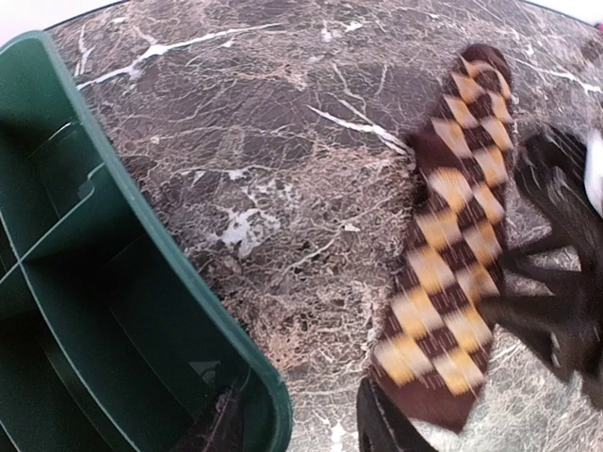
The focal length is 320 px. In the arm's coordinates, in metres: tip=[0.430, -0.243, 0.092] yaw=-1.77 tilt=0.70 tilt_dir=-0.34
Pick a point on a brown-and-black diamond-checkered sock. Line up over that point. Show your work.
Brown-and-black diamond-checkered sock: at (431, 348)
Spot straight below the gripper: (282, 361)
Gap right in the picture ≈ 0.089 m
Gap up in the picture ≈ 0.001 m
Picture right, in the arm's axes = (cos(yaw), sin(yaw)) = (cos(-1.77), sin(-1.77)) = (-0.198, -0.980)
Picture up, in the arm's axes = (-sin(yaw), cos(yaw)) = (0.980, -0.198)
Move = gap right × picture right + gap up × picture up = 0.089 × (-0.198, -0.980) + 0.001 × (0.980, -0.198) = (-0.017, -0.087) m
New position = tip + move = (0.430, -0.243) + (-0.017, -0.087) = (0.413, -0.330) m
Length of the move = √((-0.017)² + (-0.087)²) = 0.089 m
Lined up to begin with (within 0.02 m)? 0.089 ≥ 0.02, so no
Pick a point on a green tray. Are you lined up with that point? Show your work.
Green tray: at (120, 346)
Spot straight below the gripper: (282, 361)
Gap right in the picture ≈ -0.086 m
Gap up in the picture ≈ 0.006 m
Picture right, in the arm's axes = (cos(yaw), sin(yaw)) = (cos(-1.77), sin(-1.77)) = (-0.198, -0.980)
Picture up, in the arm's axes = (-sin(yaw), cos(yaw)) = (0.980, -0.198)
Move = gap right × picture right + gap up × picture up = -0.086 × (-0.198, -0.980) + 0.006 × (0.980, -0.198) = (0.023, 0.083) m
New position = tip + move = (0.430, -0.243) + (0.023, 0.083) = (0.453, -0.160) m
Length of the move = √(0.023² + 0.083²) = 0.086 m
Lined up (within 0.02 m)? 0.086 ≥ 0.02, so no
